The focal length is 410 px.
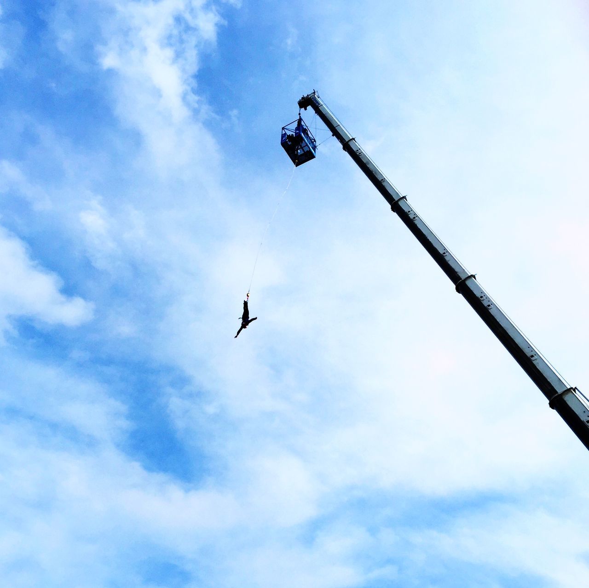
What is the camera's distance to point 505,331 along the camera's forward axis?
44.8 ft

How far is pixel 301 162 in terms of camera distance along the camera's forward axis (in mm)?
28266

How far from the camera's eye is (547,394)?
40.2 feet

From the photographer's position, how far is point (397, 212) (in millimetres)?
18844

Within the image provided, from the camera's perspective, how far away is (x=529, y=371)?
1280 centimetres

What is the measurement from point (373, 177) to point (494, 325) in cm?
985

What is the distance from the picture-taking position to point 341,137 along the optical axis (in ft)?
78.0

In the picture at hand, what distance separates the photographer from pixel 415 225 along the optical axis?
17859 mm

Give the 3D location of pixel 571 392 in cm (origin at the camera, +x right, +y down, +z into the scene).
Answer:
(793, 282, 1173)

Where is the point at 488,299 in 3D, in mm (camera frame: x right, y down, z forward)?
(6913, 196, 14555)

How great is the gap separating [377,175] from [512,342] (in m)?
10.6

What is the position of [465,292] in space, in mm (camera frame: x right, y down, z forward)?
(6402, -52, 15328)

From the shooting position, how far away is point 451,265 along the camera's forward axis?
16062mm

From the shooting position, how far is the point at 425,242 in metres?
17.3
